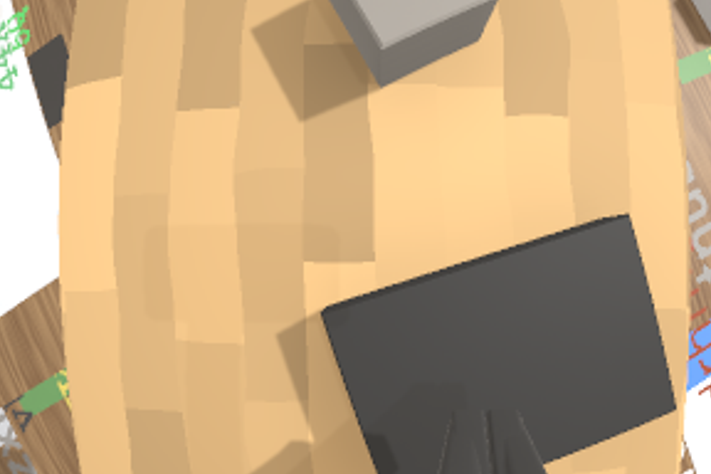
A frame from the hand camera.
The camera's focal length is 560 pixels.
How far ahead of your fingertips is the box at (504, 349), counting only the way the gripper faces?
0.043 m
